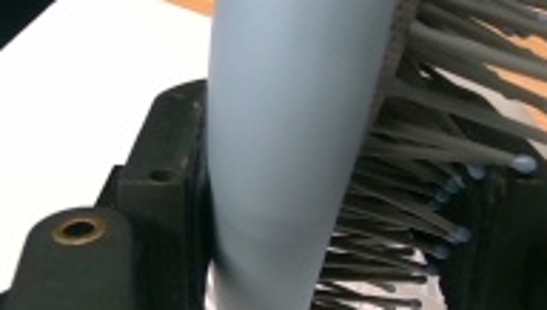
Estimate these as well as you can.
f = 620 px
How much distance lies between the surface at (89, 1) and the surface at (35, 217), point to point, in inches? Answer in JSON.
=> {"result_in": 7.4}
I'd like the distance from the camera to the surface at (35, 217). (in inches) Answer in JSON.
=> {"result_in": 13.0}
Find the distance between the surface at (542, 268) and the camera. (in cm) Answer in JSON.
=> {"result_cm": 8.1}
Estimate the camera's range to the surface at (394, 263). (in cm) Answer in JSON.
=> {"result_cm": 10.9}
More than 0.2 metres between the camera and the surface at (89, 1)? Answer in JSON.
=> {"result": true}
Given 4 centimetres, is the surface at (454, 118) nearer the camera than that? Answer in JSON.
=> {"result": false}
